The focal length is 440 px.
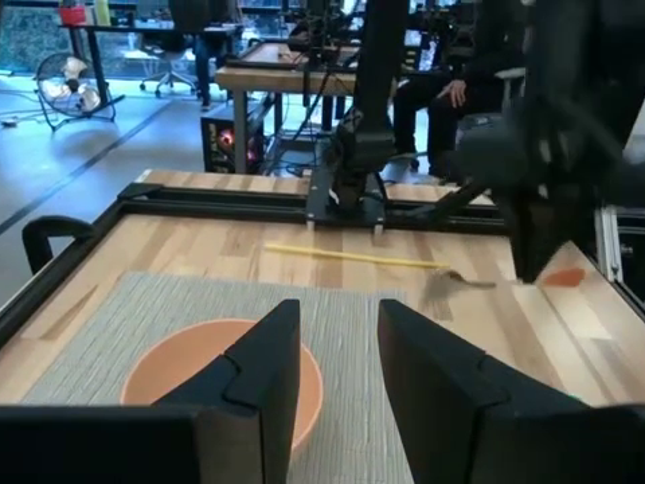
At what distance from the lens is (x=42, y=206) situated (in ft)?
8.03

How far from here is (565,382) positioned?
44.1cm

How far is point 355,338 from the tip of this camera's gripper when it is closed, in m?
0.38

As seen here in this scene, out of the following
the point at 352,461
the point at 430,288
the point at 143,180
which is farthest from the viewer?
the point at 143,180

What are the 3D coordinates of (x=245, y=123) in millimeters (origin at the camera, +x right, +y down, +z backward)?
(-346, -528, -1926)

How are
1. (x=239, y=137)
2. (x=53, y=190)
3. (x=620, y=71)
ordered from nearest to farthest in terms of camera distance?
(x=620, y=71) → (x=239, y=137) → (x=53, y=190)

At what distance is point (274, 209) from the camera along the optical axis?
70.8 centimetres

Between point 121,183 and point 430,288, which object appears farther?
point 121,183

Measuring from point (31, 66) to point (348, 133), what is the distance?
4.76 metres

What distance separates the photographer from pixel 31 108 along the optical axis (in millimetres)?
3883

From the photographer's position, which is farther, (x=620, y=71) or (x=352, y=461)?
(x=352, y=461)

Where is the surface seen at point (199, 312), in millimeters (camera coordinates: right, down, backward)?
(-144, 82, -500)

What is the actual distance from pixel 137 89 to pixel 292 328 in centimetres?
495.6

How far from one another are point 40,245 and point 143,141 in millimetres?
3152

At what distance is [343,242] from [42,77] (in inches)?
166.72

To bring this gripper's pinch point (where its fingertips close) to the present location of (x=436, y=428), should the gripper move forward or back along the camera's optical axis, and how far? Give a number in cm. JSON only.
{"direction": "back", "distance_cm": 3.6}

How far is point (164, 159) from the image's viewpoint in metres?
3.13

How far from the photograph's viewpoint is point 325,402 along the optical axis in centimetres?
39.9

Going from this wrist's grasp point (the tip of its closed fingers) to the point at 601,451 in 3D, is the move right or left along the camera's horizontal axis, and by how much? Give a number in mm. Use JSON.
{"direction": "right", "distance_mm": 20}

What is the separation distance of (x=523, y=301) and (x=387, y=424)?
0.889 feet

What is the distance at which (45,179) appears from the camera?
2.78 m

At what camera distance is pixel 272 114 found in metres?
2.98

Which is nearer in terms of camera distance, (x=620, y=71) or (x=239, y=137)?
(x=620, y=71)

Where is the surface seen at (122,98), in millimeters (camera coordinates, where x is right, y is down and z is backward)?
(-2093, -1499, -4458)

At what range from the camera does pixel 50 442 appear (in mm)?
34

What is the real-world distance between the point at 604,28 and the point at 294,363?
11.93 inches

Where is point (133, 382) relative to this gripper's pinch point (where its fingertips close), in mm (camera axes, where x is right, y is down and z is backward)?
(-148, 86, -210)
